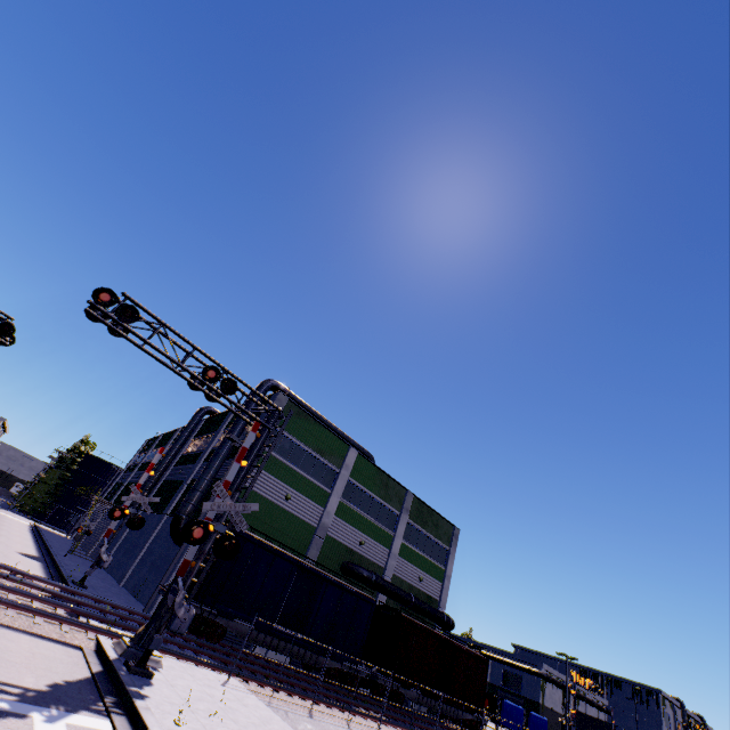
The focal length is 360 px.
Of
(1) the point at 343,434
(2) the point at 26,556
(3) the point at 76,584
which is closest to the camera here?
(3) the point at 76,584

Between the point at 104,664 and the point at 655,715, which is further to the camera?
the point at 655,715

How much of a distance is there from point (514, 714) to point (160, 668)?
42.8m

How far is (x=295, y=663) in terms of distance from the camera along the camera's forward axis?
79.9 ft

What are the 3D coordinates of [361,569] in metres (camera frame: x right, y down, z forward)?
(-0.30, 15.58, 27.78)

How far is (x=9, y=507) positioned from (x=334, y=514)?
6361 cm

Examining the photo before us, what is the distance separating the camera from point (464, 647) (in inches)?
1091

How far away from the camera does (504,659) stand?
228 ft

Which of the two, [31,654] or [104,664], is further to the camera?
[104,664]

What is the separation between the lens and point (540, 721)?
39.7 metres

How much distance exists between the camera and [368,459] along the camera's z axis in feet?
106

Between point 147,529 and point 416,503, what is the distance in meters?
23.2

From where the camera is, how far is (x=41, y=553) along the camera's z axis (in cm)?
2609

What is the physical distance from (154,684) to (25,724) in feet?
13.6

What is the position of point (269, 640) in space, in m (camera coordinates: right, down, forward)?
(-4.87, 14.08, 18.66)

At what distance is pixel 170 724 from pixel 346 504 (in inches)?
892

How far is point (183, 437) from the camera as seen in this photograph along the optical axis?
35969 mm

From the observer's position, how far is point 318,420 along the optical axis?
29.6 metres

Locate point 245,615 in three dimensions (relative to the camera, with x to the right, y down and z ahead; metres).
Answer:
(-5.89, 12.37, 18.03)

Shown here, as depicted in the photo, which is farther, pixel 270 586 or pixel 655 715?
pixel 655 715

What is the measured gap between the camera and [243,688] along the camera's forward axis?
12938 millimetres

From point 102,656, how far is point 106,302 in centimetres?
1046

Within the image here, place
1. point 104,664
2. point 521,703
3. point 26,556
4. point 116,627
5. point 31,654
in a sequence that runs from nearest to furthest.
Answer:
point 31,654 < point 104,664 < point 116,627 < point 26,556 < point 521,703
